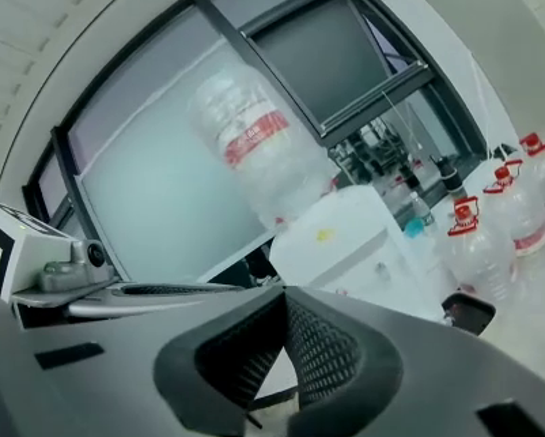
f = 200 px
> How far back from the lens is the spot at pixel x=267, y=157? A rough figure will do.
49cm
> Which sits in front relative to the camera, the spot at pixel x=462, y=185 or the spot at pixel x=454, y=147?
The spot at pixel x=462, y=185
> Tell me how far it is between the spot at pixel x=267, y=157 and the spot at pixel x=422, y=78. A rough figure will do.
119cm
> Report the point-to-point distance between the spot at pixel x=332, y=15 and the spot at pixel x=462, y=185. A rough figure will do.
133cm
